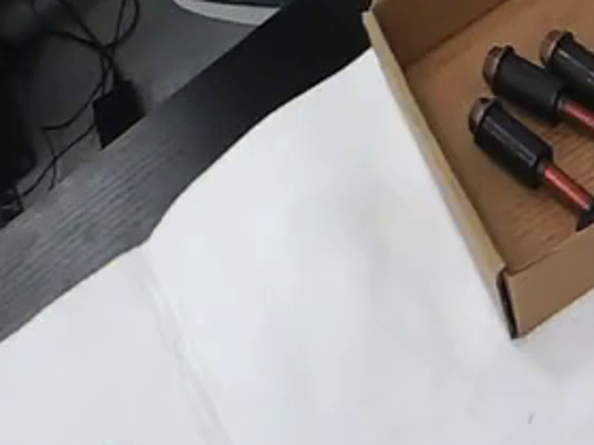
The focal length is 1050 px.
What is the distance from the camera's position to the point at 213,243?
50.5cm

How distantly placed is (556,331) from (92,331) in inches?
8.53

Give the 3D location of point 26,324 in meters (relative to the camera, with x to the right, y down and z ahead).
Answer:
(-0.127, 0.049, 0.521)

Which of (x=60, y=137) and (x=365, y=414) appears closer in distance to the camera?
(x=365, y=414)

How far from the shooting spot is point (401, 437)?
1.369 ft

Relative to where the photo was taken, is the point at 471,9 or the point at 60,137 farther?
the point at 60,137

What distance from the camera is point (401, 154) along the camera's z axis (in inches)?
18.95

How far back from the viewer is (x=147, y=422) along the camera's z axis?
0.464 metres

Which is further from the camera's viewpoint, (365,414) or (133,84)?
(133,84)

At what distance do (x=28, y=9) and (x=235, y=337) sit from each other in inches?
51.48

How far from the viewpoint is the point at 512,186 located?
44.3cm

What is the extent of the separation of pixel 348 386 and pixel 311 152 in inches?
4.82

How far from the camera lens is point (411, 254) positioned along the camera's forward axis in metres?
0.461

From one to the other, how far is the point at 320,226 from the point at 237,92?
102 mm

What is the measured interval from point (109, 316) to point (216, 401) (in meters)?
0.077

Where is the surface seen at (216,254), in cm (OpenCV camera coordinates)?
(-3.7, 1.5, 50.1)

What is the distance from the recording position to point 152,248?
51.7 centimetres

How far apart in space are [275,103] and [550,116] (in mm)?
151

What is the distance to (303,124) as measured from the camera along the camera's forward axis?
1.682 ft

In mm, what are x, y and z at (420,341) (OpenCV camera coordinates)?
(52, 50, 438)

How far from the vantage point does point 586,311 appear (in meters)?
0.418
